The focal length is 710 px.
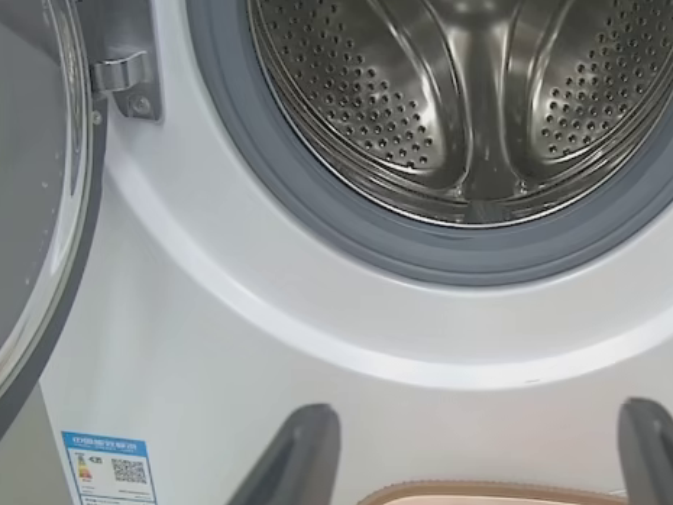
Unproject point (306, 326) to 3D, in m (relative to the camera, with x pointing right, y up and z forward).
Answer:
(-0.022, -0.056, 0.550)

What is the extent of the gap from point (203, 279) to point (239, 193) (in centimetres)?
6.9

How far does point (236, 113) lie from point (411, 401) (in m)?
0.245

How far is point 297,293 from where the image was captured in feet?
1.773

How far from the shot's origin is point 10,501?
2.451ft

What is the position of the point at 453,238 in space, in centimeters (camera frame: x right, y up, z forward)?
(8.5, 1.1, 51.8)

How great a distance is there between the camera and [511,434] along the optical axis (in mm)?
548

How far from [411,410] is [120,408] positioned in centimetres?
23.5

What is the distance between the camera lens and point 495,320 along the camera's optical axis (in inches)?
20.58

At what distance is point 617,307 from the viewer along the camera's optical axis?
0.497m

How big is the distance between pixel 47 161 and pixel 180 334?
242 mm

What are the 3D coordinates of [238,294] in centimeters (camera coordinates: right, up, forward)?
(-6.9, -3.1, 54.0)

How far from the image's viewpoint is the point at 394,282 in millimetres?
525

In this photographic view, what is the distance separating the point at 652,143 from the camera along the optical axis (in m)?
0.453

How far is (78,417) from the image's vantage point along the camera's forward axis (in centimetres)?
62.0

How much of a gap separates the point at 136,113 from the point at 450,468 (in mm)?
354

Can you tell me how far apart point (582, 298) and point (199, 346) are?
0.288 meters

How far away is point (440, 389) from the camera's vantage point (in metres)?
0.538
